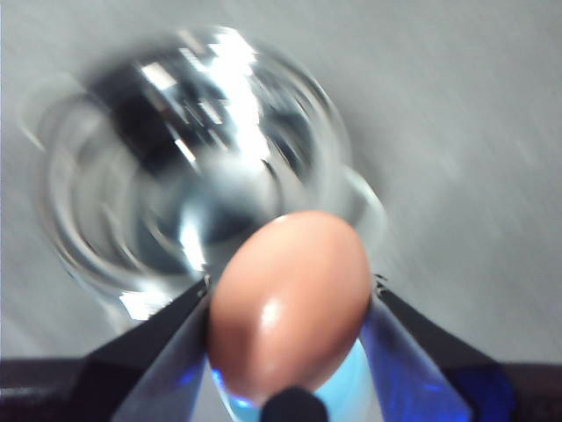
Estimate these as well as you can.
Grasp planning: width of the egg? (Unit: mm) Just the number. 40
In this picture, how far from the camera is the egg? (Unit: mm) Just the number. 96
